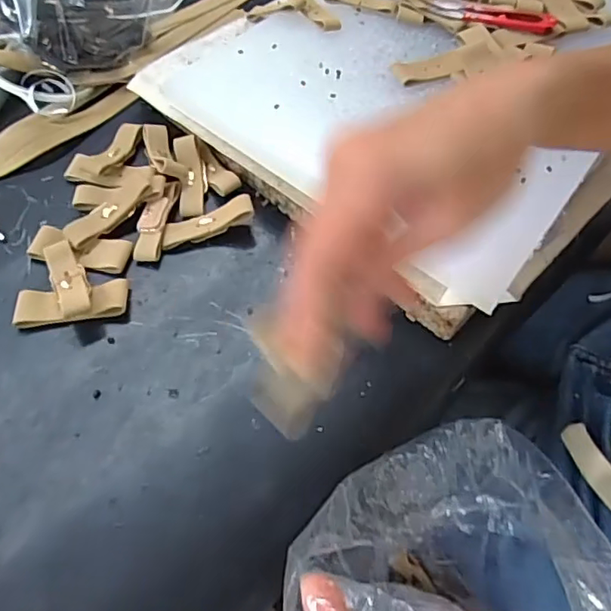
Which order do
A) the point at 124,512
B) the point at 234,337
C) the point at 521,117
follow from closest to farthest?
the point at 521,117
the point at 124,512
the point at 234,337

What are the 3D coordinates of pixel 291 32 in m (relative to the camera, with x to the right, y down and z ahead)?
(-0.010, -0.211, 0.384)

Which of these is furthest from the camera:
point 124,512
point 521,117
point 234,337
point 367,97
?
point 367,97

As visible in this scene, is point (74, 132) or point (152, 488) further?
point (74, 132)

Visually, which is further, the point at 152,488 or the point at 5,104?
the point at 5,104

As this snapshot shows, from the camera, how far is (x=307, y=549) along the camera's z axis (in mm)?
255

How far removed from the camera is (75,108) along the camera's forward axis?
391 millimetres

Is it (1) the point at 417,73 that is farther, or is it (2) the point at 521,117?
(1) the point at 417,73

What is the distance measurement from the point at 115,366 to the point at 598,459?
0.984 ft

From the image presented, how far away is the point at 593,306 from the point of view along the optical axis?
48.0cm

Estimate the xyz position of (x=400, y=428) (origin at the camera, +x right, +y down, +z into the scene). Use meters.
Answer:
(0.051, 0.060, 0.314)

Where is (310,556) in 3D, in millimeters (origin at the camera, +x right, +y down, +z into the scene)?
(2, 98, 253)

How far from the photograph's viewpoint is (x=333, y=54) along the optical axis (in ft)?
1.227

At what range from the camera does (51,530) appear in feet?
0.868

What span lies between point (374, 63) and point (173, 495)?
0.301 metres

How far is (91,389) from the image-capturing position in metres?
0.299

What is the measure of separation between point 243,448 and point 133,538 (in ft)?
0.195

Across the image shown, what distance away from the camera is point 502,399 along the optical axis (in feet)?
1.514

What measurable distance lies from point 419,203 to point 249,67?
236 mm

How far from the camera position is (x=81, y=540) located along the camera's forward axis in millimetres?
263

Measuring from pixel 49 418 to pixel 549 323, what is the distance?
1.305 feet

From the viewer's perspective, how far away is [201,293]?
1.080 ft

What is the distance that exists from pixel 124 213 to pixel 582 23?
377mm
